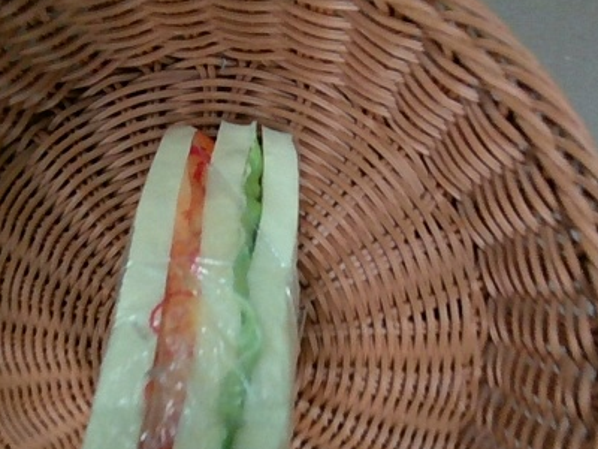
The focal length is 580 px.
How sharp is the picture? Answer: The picture is somewhat soft and grainy, without crisp fine detail.
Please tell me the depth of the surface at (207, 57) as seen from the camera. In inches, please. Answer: 8.2 in
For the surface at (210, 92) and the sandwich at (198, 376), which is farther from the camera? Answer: the surface at (210, 92)
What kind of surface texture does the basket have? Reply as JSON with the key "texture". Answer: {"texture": "woven"}
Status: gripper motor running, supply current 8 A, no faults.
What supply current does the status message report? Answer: 8 A
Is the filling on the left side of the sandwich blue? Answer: No, it's orange-red.
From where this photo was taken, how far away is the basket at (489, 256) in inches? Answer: 8.5 in
